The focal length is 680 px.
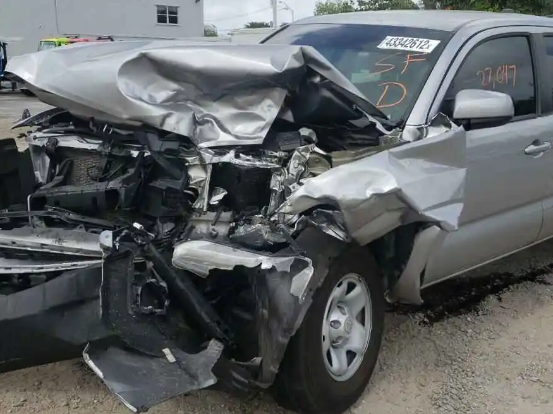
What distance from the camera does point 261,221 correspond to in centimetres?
294

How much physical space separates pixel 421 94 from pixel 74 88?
5.73 ft

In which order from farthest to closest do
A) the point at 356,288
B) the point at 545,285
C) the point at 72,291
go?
the point at 545,285 > the point at 356,288 > the point at 72,291

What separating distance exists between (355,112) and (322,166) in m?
0.35

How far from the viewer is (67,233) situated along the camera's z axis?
3.22 meters

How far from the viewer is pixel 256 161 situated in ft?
9.85

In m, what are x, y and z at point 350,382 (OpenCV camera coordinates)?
(0.36, 0.86, 3.28)

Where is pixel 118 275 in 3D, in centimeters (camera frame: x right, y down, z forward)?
(-62, 27, 269)

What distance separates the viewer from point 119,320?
2.67 metres

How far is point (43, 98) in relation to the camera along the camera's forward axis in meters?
3.40

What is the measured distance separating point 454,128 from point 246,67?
108 cm

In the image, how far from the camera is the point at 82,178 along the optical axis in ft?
11.6

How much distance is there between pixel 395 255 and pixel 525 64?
5.64ft

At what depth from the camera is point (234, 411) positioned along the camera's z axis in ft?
11.0

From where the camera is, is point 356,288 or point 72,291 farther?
point 356,288

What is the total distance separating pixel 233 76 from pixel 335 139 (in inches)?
23.7

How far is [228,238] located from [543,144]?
2.32 meters

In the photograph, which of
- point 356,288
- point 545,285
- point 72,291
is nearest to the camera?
point 72,291

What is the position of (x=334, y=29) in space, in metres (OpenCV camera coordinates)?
(0.38, -1.16, 4.44)

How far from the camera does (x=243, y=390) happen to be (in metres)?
2.91

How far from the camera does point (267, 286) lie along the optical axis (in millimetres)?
2760

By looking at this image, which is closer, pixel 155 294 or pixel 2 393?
pixel 155 294
